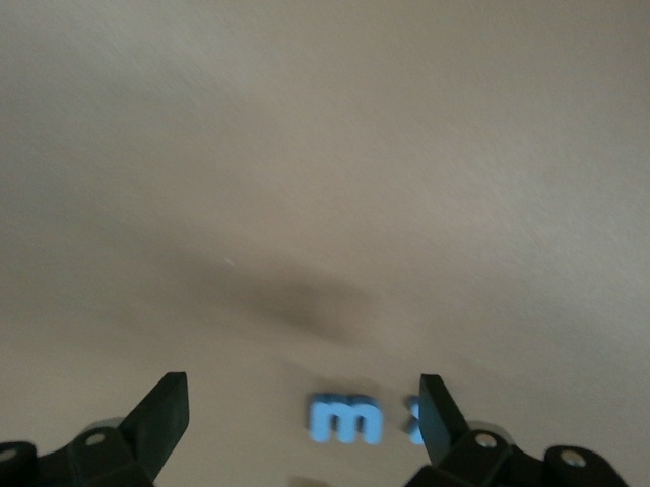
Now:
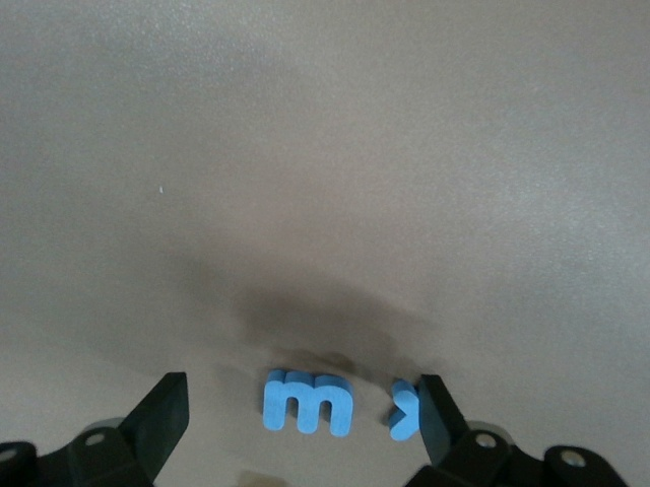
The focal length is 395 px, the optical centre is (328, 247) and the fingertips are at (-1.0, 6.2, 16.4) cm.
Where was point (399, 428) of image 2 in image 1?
[417, 434]
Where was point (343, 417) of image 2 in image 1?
[374, 428]
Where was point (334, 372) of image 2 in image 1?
[365, 393]
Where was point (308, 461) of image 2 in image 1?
[348, 466]
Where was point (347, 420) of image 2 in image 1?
[377, 431]
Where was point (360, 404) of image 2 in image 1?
[386, 417]
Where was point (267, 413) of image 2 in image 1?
[313, 428]
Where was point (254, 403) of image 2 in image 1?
[300, 420]
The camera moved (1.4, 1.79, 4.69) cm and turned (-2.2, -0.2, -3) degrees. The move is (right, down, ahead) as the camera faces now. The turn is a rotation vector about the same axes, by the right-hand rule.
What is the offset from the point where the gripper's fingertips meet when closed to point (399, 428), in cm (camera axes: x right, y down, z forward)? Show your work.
Same point in image 1: (417, 434)
Lens distortion: small
Corrected for the turn = (417, 434) rotated by (2.2, 0.2, 3) degrees = (408, 420)
Shift in x = 408 − 399 = 9 px, too small to triangulate
Depth by eye ≈ 16.1 cm
Right of the camera = (x − centre x) × depth / focal length = (399 − 328) × 16.1 / 395 = 2.9 cm
Down from the camera = (y − centre y) × depth / focal length = (428 − 247) × 16.1 / 395 = 7.4 cm
Offset = (right, down, depth) − fingertips = (2.9, 7.4, 16.1) − (-1.0, 6.2, 16.4) = (3.9, 1.2, -0.3) cm
Between the fingers? maybe
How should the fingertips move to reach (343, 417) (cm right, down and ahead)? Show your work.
Same point in image 1: (374, 428)
Lens distortion: small
Corrected for the turn = (374, 428) rotated by (2.2, 0.2, 3) degrees = (366, 412)
Shift in x = 366 − 343 = 23 px
Pixels from centre = 366 − 328 = 38 px
Depth = (focal length × move right − pixels from centre × move ahead) / shift = (395 × 1.4 − 38 × 4.69) / 23 = (553 − 178.22) / 23 = 374.78 / 23 = 16.3 cm
Right of the camera = (x − centre x) × depth / focal length = (343 − 328) × 16.3 / 395 = 0.6 cm
Down from the camera = (y − centre y) × depth / focal length = (417 − 247) × 16.3 / 395 = 7.0 cm
Offset = (right, down, depth) − fingertips = (0.6, 7.0, 16.3) − (-1.0, 6.2, 16.4) = (1.6, 0.8, -0.1) cm
Between the fingers? yes
